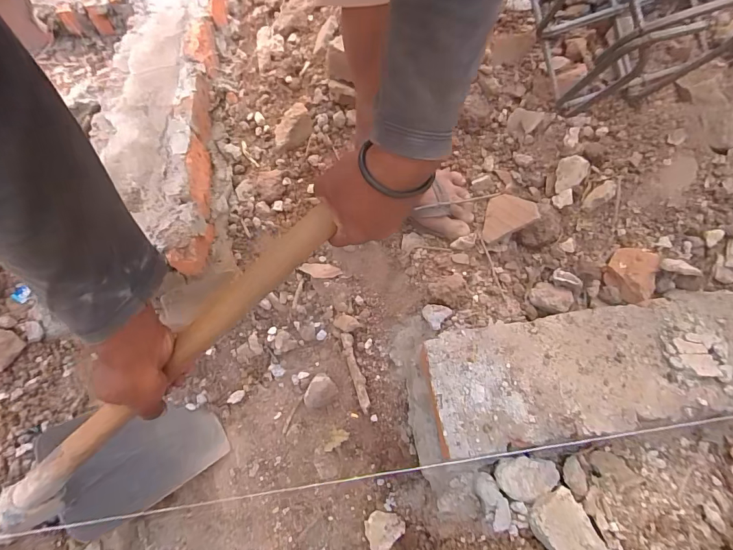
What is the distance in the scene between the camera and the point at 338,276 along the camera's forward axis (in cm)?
72.8

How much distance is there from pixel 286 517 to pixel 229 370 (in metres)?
0.26

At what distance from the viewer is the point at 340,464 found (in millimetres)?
641

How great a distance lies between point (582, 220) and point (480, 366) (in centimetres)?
28.5

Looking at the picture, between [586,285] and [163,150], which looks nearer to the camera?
[586,285]

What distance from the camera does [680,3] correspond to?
593 mm

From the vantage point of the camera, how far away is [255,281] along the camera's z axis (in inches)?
15.47

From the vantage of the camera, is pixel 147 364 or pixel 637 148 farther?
pixel 637 148

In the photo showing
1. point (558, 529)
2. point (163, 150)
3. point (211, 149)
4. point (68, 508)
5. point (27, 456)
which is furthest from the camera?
point (211, 149)

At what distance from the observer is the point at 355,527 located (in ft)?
1.93

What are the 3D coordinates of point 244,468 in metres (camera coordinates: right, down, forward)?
(-0.198, 0.315, 0.638)

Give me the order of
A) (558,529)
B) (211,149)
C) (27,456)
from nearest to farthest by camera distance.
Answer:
(558,529)
(27,456)
(211,149)

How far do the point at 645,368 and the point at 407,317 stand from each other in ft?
1.09

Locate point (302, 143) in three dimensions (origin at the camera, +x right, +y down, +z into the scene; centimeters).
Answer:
(-11.8, -24.2, 72.3)

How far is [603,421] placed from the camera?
1.528 feet

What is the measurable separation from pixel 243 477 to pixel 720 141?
87.8 centimetres

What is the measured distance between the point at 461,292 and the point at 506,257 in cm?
11.0

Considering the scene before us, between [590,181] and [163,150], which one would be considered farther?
[163,150]

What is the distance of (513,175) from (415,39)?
45.1 cm

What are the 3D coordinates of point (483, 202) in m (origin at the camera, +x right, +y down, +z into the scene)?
(0.196, -0.121, 0.656)

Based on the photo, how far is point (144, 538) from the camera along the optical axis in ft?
1.93

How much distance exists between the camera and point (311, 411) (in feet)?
2.23

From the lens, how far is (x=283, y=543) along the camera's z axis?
577mm
